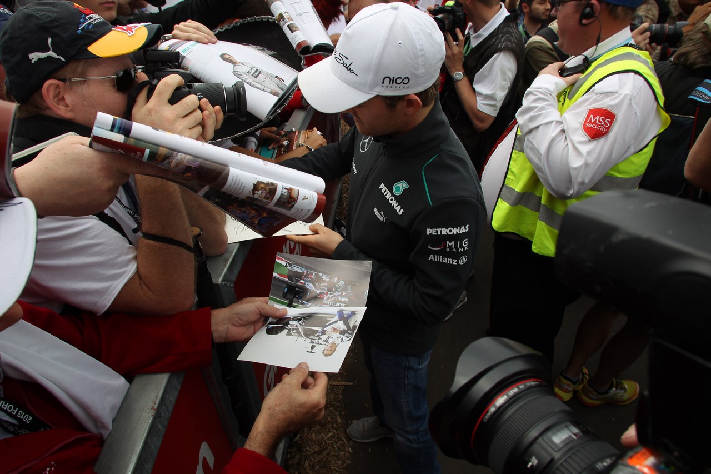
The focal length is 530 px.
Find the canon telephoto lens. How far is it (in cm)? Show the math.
Pixel: (215, 96)
Endpoints: (149, 88), (246, 101)
Size in pixels = √((246 - 149)² + (101 - 88)²) = 98 px
Physical size ≈ 14.4 cm
Depth = focal length × physical size / size in pixels = 530 × 14.4 / 98 = 77.9 cm
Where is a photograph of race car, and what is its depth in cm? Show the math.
Pixel: (306, 338)
Endpoints: (240, 354), (358, 325)
Size in pixels = √((358 - 240)² + (354 - 325)²) = 122 px
Physical size ≈ 18.0 cm
Depth = focal length × physical size / size in pixels = 530 × 18.0 / 122 = 78.2 cm
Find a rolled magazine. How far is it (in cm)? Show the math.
Pixel: (218, 174)
Endpoints: (94, 125), (319, 213)
Size in pixels = √((319 - 94)² + (213 - 125)²) = 242 px
Physical size ≈ 27.6 cm
Depth = focal length × physical size / size in pixels = 530 × 27.6 / 242 = 60.4 cm
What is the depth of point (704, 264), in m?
0.362
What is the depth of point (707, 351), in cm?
37.4
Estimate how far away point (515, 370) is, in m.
0.534
